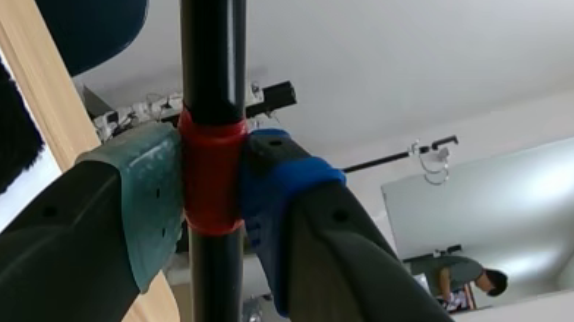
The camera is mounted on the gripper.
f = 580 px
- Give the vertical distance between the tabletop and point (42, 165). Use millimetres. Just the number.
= 85
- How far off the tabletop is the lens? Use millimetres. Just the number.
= 313
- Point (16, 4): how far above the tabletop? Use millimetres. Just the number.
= 0
